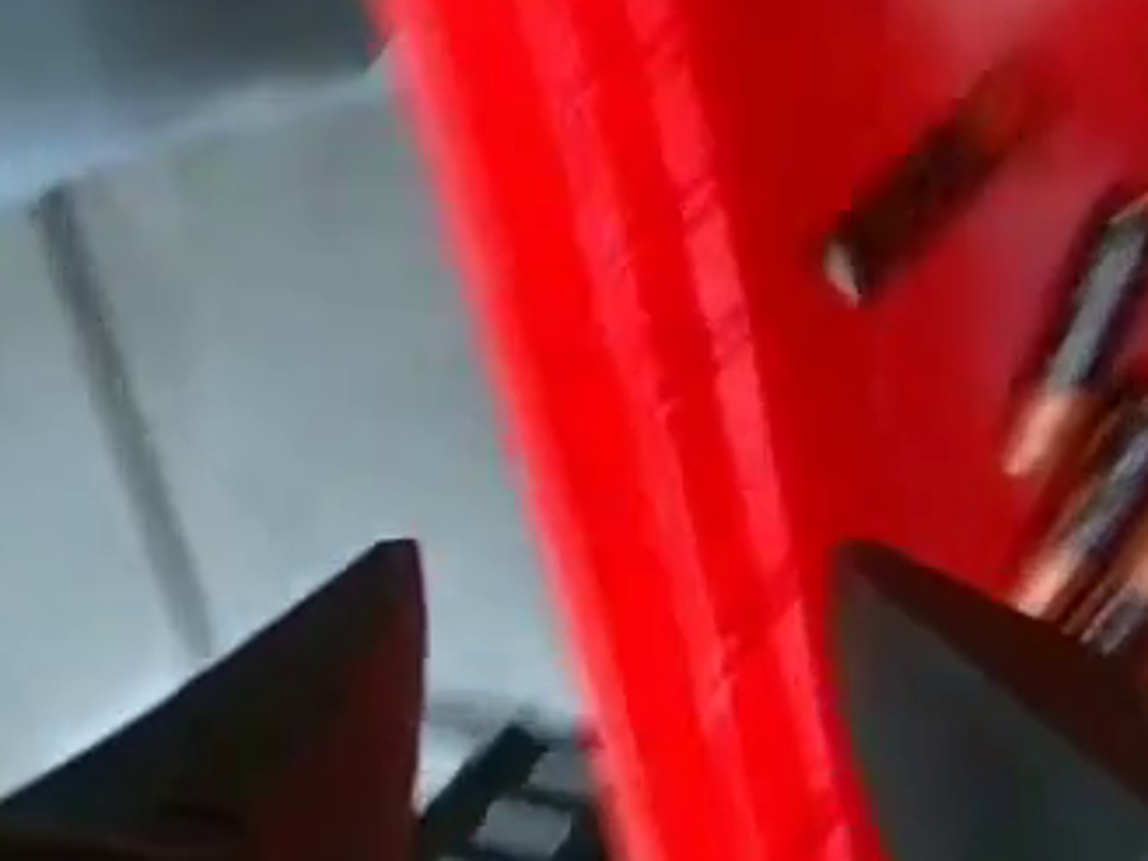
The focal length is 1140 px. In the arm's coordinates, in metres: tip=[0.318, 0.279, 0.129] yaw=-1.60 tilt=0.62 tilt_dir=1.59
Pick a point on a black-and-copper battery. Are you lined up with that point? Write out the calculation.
Black-and-copper battery: at (1118, 257)
Where the gripper would land if lowered straight down: (1008, 282)
Gap right in the image ≈ 0.018 m
Gap up in the image ≈ 0.008 m
Image right, in the arm's axes = (cos(yaw), sin(yaw)) = (cos(-1.60), sin(-1.60)) = (-0.029, -1.000)
Image up, in the arm's axes = (-sin(yaw), cos(yaw)) = (1.000, -0.029)
Move = gap right × image right + gap up × image up = 0.018 × (-0.029, -1.000) + 0.008 × (1.000, -0.029) = (0.007, -0.018) m
New position = tip + move = (0.318, 0.279) + (0.007, -0.018) = (0.325, 0.261) m
Distance to move = √(0.007² + (-0.018)²) = 0.019 m
Lined up (within 0.02 m)? 0.019 < 0.02, so yes
